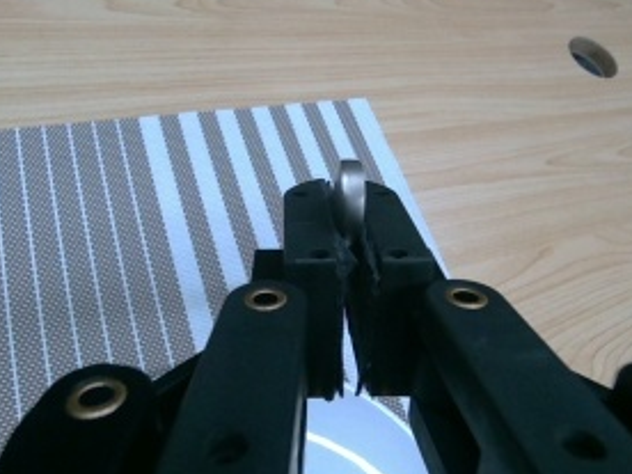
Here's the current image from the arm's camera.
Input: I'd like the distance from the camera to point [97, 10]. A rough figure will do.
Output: 12 in.
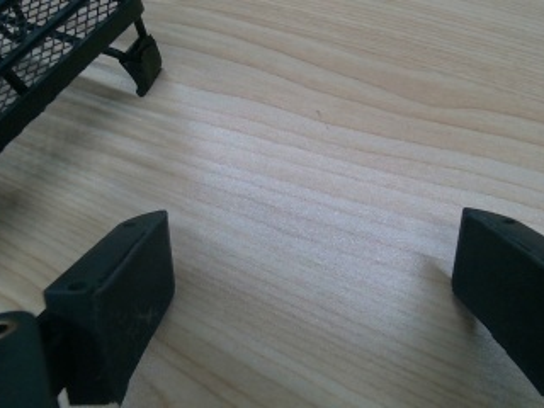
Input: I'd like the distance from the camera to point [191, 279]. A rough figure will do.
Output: 4 in.
